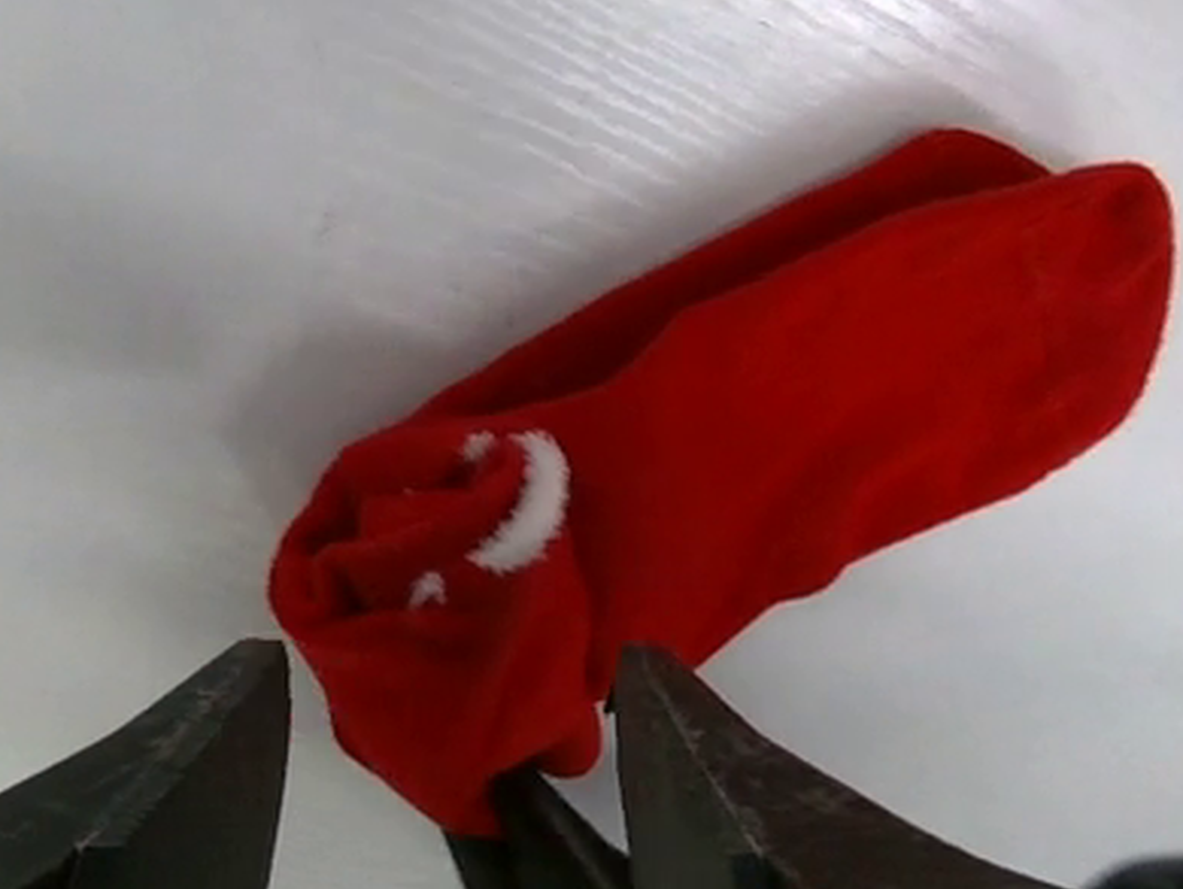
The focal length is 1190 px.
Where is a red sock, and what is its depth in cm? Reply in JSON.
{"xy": [896, 350], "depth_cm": 19.5}
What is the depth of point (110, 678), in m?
0.209
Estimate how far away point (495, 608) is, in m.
0.177
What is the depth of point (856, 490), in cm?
20.7
